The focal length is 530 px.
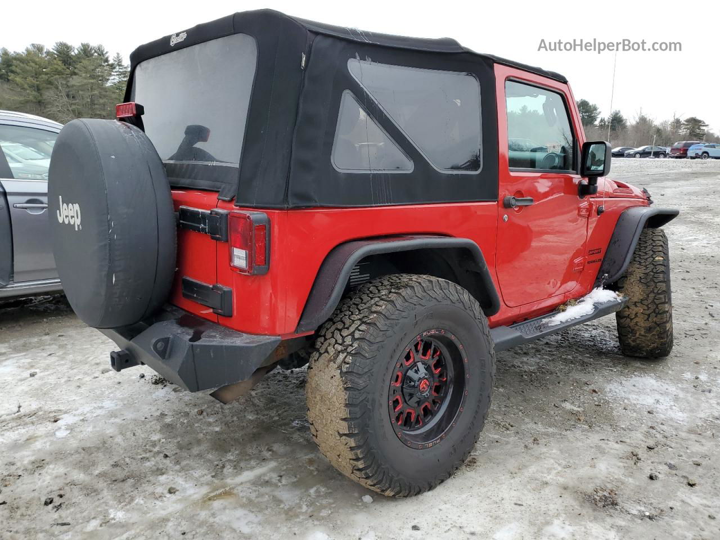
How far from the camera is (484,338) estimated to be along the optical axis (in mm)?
2611

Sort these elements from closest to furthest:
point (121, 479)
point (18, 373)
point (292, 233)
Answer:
point (292, 233) → point (121, 479) → point (18, 373)

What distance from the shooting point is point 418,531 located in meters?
2.21

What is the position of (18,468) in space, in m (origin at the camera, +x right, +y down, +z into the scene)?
(-1.69, 0.98, 2.63)

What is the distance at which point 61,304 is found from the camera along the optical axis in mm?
5445

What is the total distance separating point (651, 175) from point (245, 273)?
21684mm

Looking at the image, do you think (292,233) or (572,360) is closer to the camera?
(292,233)

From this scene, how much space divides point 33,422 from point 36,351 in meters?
1.27

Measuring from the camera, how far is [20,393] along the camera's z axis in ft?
11.3

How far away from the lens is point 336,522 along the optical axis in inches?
89.3

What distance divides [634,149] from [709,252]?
4308 cm

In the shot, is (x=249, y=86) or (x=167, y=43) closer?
(x=249, y=86)

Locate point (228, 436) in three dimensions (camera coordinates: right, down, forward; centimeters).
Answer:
(-73, 93, 297)

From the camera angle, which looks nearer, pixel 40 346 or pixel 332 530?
pixel 332 530

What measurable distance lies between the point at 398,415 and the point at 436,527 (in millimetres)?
487

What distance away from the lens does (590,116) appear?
62156mm

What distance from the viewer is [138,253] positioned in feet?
7.15

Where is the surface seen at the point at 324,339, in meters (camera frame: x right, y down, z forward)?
(-0.15, 0.30, 2.26)

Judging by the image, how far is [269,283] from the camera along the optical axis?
2.08 metres

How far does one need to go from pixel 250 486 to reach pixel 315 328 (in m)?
0.91

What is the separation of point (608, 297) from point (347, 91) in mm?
2671

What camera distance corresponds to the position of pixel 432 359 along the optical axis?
8.24 ft

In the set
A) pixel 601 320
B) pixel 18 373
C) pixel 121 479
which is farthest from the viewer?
pixel 601 320
